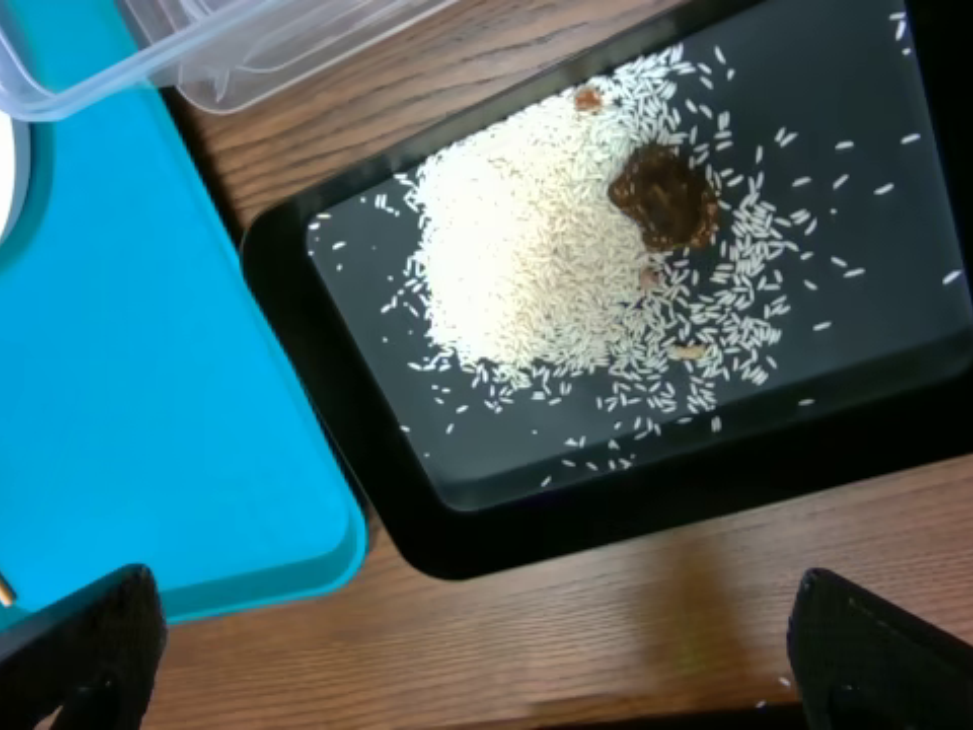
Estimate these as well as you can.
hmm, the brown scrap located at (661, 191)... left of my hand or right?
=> The answer is right.
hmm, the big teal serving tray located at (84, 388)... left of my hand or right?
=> The answer is left.
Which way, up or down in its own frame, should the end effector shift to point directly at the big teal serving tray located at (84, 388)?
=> Shift down.
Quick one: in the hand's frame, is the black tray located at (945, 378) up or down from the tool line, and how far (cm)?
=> Shift 4.7 centimeters down.
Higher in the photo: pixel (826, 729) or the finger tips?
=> The finger tips are higher in the photo.
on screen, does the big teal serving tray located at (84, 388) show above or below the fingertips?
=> In the frame, the big teal serving tray located at (84, 388) is above the fingertips.
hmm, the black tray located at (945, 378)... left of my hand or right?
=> The answer is right.
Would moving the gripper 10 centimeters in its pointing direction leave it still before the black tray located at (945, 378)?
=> yep
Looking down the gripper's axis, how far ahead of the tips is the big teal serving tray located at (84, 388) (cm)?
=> Approx. 24.2 centimeters.
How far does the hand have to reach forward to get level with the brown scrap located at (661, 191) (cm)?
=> Still 17.2 centimeters.
